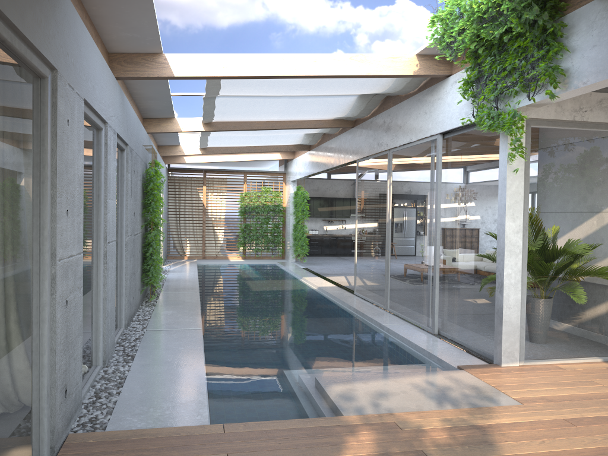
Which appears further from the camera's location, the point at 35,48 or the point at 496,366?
the point at 496,366

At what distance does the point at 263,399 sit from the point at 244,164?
46.9ft

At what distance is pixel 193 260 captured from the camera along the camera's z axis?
1789 centimetres

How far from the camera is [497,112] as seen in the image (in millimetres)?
5423

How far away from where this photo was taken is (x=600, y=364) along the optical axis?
5743 millimetres

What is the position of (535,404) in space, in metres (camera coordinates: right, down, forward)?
(1.97, 1.50, 4.48)

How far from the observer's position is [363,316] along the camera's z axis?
8.68 metres

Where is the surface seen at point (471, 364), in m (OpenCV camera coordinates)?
(1.83, 1.50, 5.76)

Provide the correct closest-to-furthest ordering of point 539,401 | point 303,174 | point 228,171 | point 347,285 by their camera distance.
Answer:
point 539,401, point 347,285, point 303,174, point 228,171

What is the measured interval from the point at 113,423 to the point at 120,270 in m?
3.24

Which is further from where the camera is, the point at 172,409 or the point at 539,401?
the point at 539,401

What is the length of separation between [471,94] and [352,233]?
598 inches

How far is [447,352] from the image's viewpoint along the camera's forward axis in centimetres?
627

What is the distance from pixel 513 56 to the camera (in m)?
5.19

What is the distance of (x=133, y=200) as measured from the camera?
7653 mm

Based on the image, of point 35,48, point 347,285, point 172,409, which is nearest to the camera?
point 35,48

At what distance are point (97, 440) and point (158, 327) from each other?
12.1ft

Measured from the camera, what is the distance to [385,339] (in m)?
7.10

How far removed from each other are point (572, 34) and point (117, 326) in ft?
19.6

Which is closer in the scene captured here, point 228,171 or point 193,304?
point 193,304

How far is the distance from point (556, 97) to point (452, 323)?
10.7 ft

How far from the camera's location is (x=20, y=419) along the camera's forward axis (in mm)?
2927

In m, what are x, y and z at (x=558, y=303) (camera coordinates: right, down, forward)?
(2.80, 0.83, 5.79)
